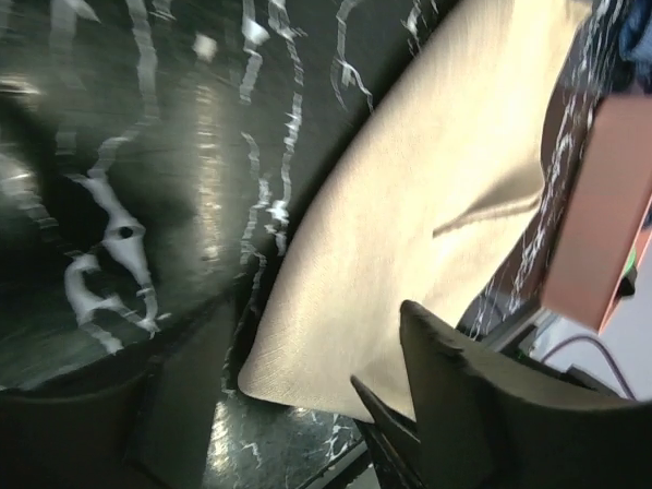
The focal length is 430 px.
Input: How far does point (362,393) sit from point (249,309)? Report lengths in mm. Leave out the unit.
Output: 104
Input: How far does point (400,99) sit from point (117,261)? Report lengths in mm. Leave out the unit.
Output: 146
Input: How far does point (290,409) sit from point (158,479)? Report lengths in mm. Leave out the unit.
Output: 169
Input: What depth would a depth sensor at the camera report for point (158,479)? Report lengths in mm. Leave out the unit.
Output: 81
Input: What distance separates point (117,261) from the camera? Report lengths in mm. Leave out the unit.
Output: 140
